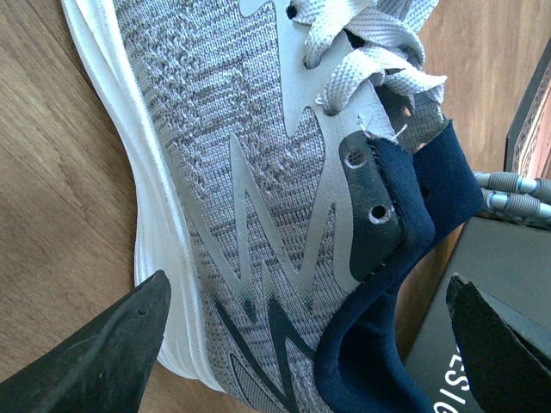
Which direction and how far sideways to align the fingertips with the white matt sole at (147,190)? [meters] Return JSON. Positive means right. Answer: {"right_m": -0.058}
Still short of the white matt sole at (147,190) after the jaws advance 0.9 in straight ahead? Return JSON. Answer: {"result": true}
